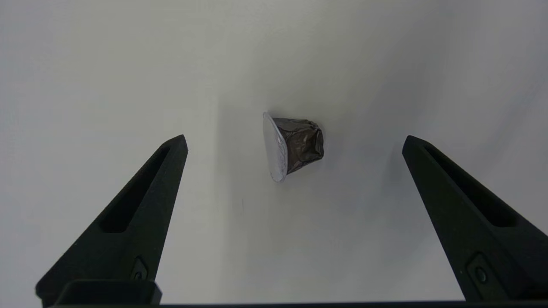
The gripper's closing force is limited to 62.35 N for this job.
Camera distance of point (71, 224) in inches? Roughly is fine. Return JSON. Answer: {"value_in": 9}
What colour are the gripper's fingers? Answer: The gripper's fingers are black.
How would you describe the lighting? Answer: Dim and soft, with faint shadows.
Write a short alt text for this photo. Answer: A small crumpled capsule lies on a plain pale surface between two gripper fingers.
what is distance of point (270, 263) to the camera
Give it in inches. Roughly is fine. Return JSON. Answer: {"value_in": 8}
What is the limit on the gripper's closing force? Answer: The closing force is limited to 62.35 N.
I'm trying to figure out how much farther back point (361, 251) is than the capsule at (293, 146). Any idea in inches? Roughly is fine. Return JSON. Answer: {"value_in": 2}
